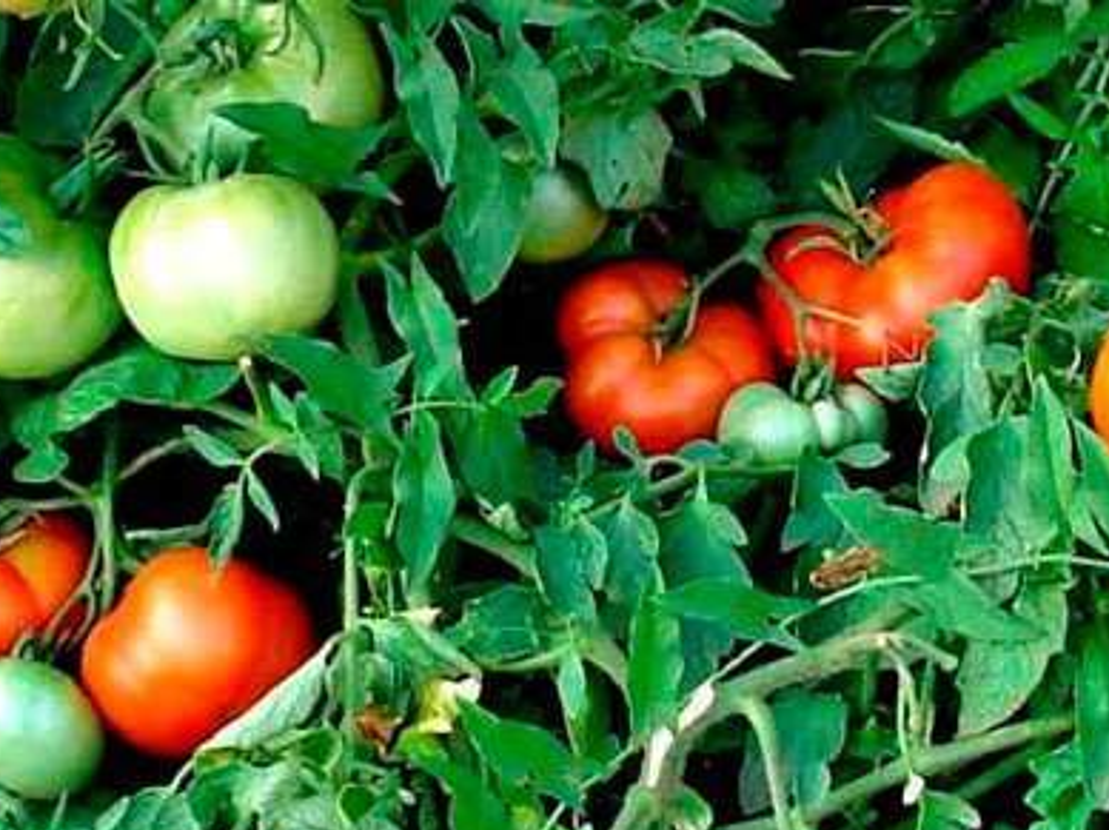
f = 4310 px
From the viewpoint of this photo, the large green tomato at x=21, y=286 is 1.24 m away.
Measured from the camera, the ripe red tomato at x=896, y=269 is 1.30 m away.
The distance between the lens and the spot at pixel x=583, y=178 is 1.29 m.
Straight-line distance, the large green tomato at x=21, y=286 to the ripe red tomato at x=896, y=269: 0.26 m.
The real-world distance between the spot at pixel x=163, y=375 and the spot at pixel x=602, y=252 is approximately 0.16 m.
Going straight from the spot at pixel x=198, y=1 to the spot at pixel x=583, y=178 covers 0.13 m.
The distance from the camera to the spot at pixel x=163, y=375 is 1.24 m.
